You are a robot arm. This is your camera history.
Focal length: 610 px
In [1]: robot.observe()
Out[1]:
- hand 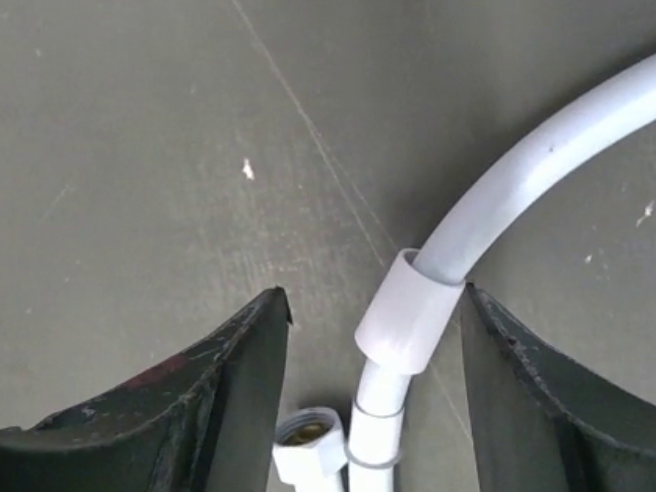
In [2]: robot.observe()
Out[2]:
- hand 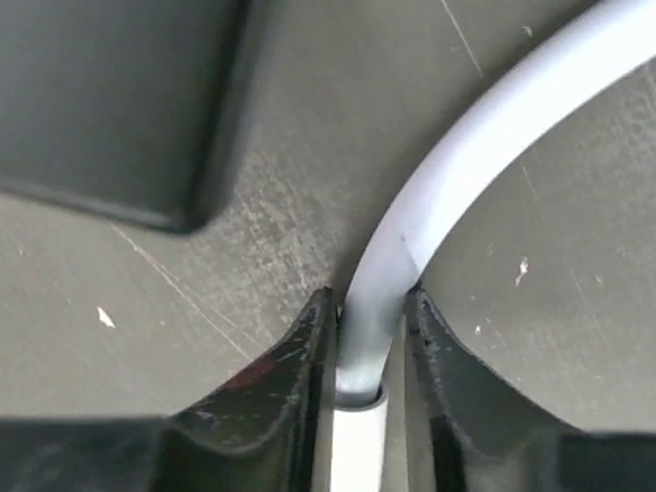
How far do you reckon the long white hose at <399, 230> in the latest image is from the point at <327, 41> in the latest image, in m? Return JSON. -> {"answer_m": 0.045}
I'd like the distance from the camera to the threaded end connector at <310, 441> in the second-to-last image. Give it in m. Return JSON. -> {"answer_m": 0.189}
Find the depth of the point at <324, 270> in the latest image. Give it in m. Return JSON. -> {"answer_m": 0.154}
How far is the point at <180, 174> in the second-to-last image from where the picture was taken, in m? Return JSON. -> {"answer_m": 0.196}
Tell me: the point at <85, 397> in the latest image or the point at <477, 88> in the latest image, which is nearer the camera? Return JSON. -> {"answer": "point at <477, 88> in the latest image"}
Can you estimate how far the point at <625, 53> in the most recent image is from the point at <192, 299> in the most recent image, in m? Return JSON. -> {"answer_m": 0.120}
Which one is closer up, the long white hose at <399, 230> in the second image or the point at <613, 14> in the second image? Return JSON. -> {"answer": "point at <613, 14> in the second image"}
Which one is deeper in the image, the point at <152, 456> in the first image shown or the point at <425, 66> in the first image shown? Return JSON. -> {"answer": "point at <425, 66> in the first image shown"}
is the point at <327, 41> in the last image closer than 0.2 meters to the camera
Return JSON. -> {"answer": true}
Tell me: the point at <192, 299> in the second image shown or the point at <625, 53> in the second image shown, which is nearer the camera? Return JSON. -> {"answer": "point at <625, 53> in the second image shown"}
